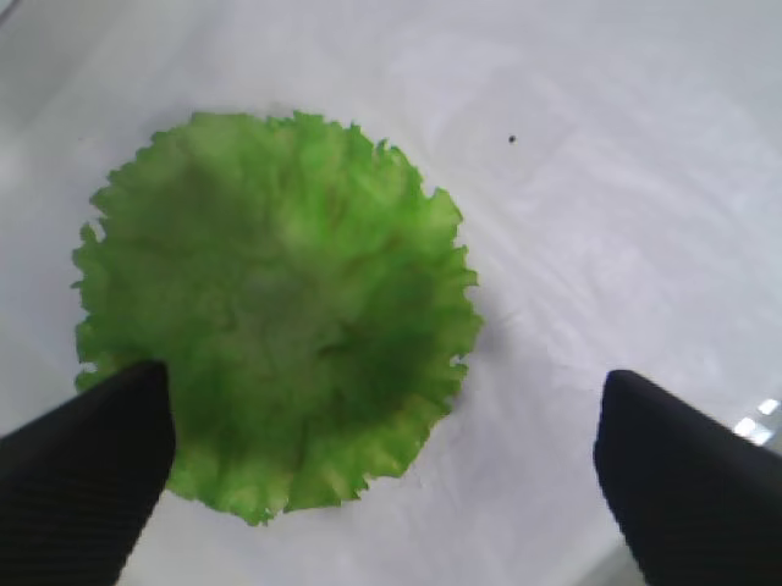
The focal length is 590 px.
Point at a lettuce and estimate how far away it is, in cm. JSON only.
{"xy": [275, 305], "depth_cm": 16.9}
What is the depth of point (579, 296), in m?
0.179
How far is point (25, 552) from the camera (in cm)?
7.5
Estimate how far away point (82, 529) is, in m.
0.090
